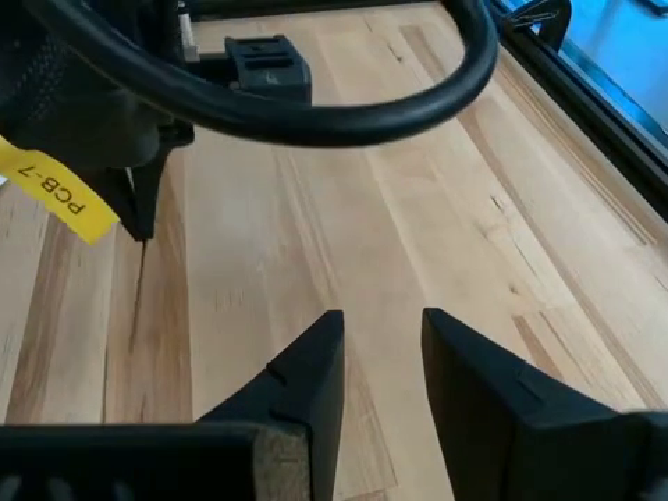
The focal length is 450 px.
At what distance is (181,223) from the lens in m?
0.300

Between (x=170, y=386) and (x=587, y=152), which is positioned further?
(x=587, y=152)

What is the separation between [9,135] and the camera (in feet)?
0.448

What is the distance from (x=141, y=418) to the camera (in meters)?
0.221

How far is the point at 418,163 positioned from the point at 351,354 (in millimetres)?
166

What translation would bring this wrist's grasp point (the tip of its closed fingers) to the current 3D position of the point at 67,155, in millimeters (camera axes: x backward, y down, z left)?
(-42, -50, 101)

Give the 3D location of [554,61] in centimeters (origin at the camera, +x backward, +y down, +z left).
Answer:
(-40.9, -17.4, -20.3)

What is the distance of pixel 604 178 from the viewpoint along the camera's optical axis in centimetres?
33.3

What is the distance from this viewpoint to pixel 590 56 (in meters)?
2.198

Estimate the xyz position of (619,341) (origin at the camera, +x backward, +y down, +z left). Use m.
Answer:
(-0.249, 0.051, -0.161)

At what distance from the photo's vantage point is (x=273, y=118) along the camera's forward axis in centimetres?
8.8

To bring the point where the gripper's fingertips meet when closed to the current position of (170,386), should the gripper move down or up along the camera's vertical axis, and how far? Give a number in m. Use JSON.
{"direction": "down", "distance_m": 0.051}

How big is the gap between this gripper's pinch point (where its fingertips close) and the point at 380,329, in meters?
0.147

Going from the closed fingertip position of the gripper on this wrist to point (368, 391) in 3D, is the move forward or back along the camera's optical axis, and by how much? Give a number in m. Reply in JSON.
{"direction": "forward", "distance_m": 0.122}

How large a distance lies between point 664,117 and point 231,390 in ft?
7.580

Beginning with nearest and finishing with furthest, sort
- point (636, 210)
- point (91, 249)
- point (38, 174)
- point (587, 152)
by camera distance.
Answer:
point (38, 174)
point (91, 249)
point (636, 210)
point (587, 152)

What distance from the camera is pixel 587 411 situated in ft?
0.197

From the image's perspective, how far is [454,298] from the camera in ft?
0.874

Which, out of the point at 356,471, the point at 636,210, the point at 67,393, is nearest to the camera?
the point at 356,471

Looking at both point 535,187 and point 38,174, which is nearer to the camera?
point 38,174

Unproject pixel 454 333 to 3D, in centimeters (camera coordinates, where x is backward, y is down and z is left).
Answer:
(-8.9, 1.6, -2.4)

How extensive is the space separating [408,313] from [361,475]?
0.091 m

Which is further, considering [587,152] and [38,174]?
[587,152]

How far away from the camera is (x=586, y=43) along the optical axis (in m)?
2.277

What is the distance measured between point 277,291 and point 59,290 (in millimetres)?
128

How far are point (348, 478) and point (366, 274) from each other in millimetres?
115

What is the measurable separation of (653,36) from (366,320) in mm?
2915
